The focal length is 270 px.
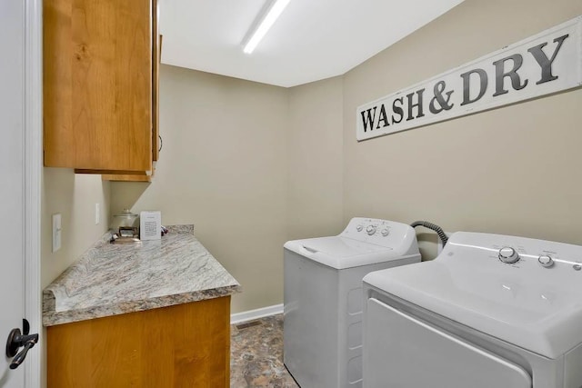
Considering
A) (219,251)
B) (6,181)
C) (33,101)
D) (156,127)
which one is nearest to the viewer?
(6,181)

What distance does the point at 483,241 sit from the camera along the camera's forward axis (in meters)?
1.27

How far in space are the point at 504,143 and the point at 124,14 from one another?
1.76 meters

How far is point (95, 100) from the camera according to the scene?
0.88 m

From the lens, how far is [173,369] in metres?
0.93

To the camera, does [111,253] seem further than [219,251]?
No

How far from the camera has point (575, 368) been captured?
669 millimetres

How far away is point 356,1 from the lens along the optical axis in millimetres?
1565

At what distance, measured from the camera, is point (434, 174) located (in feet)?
5.67

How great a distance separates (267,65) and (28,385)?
2383 mm

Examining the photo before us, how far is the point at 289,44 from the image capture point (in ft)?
6.66

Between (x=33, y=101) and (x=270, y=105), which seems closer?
(x=33, y=101)

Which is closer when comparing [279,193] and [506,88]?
[506,88]

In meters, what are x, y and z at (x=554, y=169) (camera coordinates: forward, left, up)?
(1.20, -1.18, 0.11)

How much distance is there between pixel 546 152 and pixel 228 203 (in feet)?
7.55

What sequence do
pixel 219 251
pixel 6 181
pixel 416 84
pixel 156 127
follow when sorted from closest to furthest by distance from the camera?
pixel 6 181, pixel 156 127, pixel 416 84, pixel 219 251

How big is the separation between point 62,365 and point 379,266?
1427 mm

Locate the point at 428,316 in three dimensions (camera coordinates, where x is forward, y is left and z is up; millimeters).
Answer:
(907, -465, -414)

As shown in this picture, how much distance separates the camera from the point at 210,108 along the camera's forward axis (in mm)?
2570

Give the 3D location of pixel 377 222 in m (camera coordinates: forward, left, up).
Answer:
(1.93, -0.62, -0.20)

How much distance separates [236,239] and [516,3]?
101 inches

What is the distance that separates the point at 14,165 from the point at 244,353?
2.04m

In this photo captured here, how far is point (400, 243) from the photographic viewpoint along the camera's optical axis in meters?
1.68
